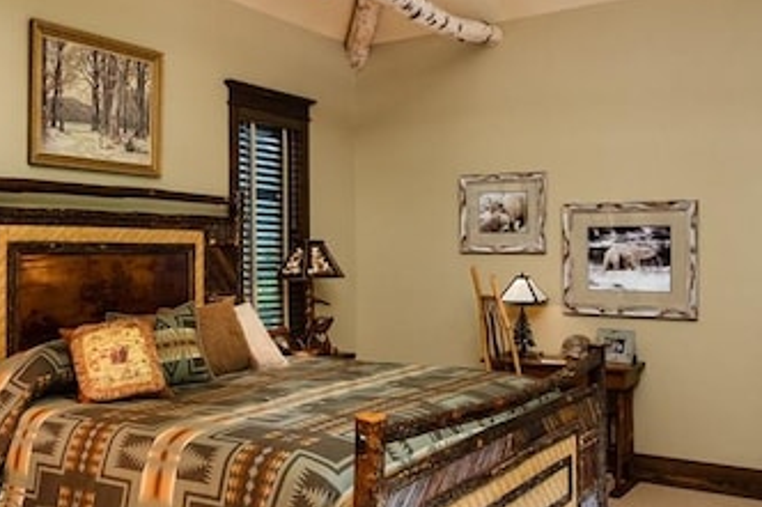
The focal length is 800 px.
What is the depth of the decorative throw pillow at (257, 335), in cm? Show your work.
Opposite edges: (235, 305), (275, 367)
Real size: about 42.3 cm
Size in pixels = sqrt((275 - 235)^2 + (367 - 305)^2) = 74 px
Depth = focal length * real size / size in pixels = 800 * 42.3 / 74 = 457.3 cm
